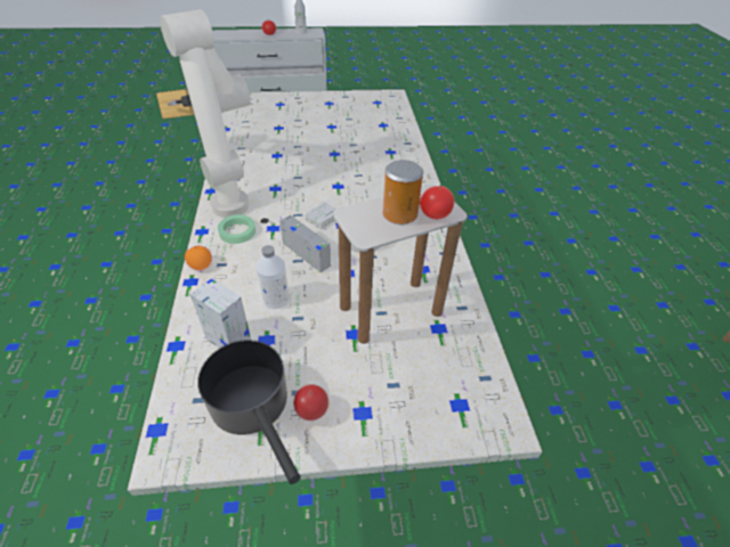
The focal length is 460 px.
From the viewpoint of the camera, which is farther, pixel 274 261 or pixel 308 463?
pixel 274 261

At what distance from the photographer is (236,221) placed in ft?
4.587

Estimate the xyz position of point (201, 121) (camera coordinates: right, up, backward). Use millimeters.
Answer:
(-439, 408, -1243)

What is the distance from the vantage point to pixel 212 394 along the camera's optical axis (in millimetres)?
991

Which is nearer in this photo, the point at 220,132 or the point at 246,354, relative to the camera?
the point at 246,354

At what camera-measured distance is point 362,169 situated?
5.380 ft

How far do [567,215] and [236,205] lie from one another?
196.5cm

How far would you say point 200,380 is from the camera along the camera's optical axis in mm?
922

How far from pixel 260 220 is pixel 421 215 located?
632 mm

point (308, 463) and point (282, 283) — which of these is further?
point (282, 283)

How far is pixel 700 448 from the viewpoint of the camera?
1670 mm

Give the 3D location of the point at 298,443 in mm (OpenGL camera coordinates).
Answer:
(-133, -339, -924)

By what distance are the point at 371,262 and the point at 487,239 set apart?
168.1 centimetres

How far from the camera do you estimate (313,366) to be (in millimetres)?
1053

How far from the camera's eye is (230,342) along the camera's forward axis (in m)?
1.026

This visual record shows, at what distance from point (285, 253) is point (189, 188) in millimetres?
1680

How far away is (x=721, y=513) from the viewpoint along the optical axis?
4.969ft
